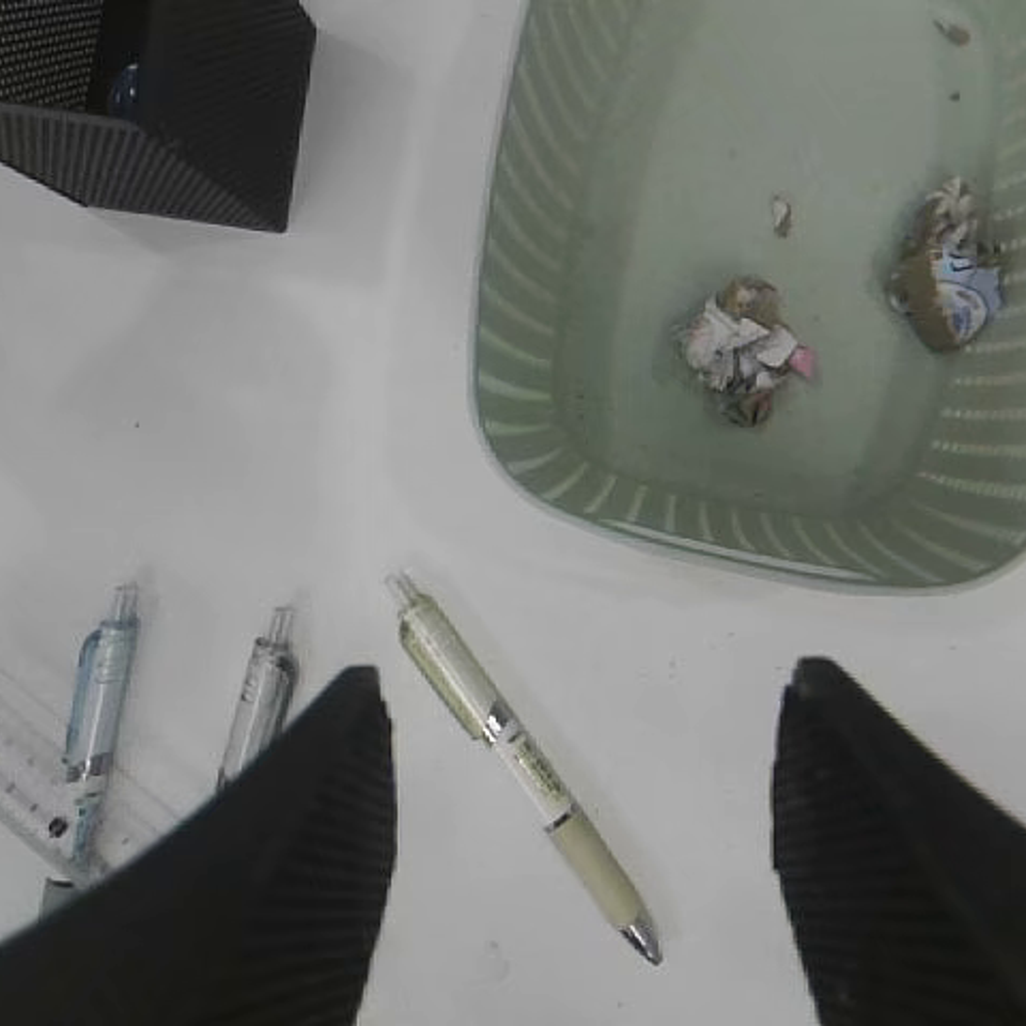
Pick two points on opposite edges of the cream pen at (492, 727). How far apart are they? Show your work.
Real size ≈ 14.7 cm
Opposite edges: (389, 580), (656, 962)
Size in pixels = √((656 - 389)² + (962 - 580)²) = 466 px
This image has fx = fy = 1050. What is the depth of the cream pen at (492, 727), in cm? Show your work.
Depth = focal length × real size / size in pixels = 1050 × 14.7 / 466 = 33.1 cm
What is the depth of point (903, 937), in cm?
8.0
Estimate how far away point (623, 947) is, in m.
0.339
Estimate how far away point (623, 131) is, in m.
0.343
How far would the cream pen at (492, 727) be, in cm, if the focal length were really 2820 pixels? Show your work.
Depth = focal length × real size / size in pixels = 2820 × 14.7 / 466 = 89.0 cm
